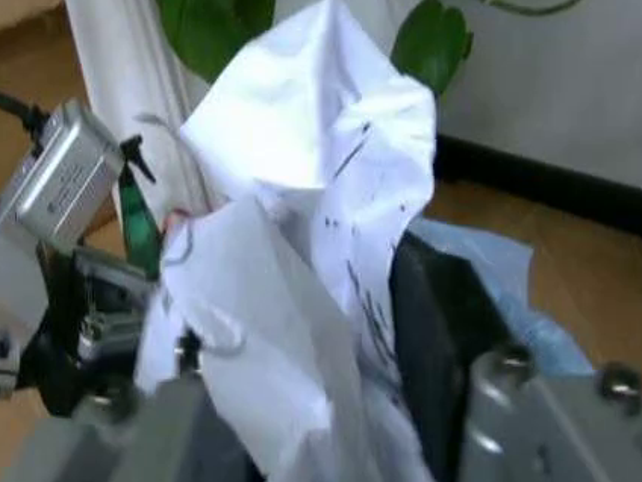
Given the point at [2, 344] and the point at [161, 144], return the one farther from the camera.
the point at [161, 144]
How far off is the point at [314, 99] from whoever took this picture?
14.4 cm
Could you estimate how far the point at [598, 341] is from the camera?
72.8 cm
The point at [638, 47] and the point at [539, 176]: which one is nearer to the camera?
the point at [638, 47]
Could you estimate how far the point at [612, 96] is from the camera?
84.0 cm
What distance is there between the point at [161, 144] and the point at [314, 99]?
88.9 cm
